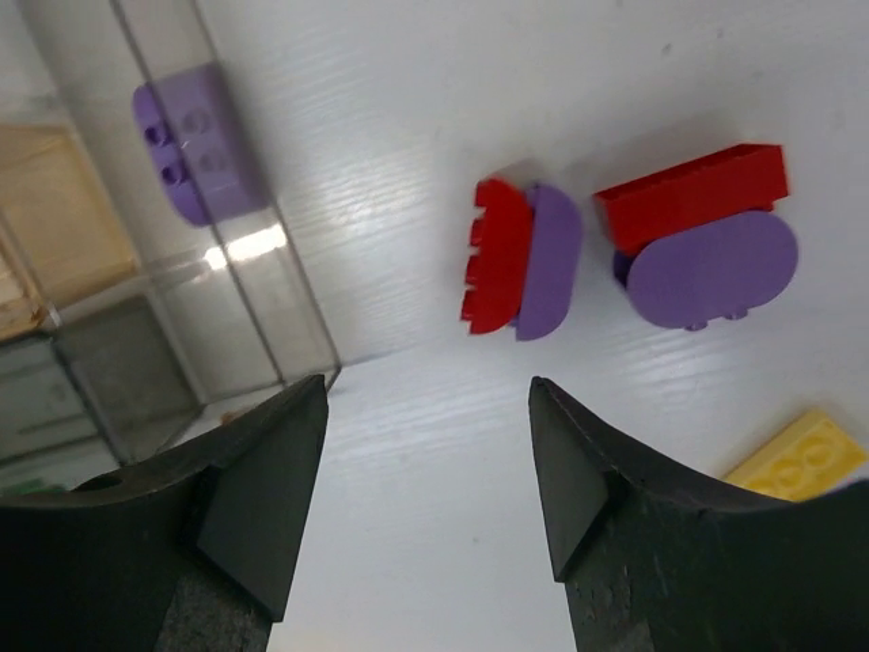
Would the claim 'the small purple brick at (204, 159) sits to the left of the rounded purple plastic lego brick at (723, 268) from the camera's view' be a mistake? no
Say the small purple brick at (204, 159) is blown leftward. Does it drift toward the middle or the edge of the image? the edge
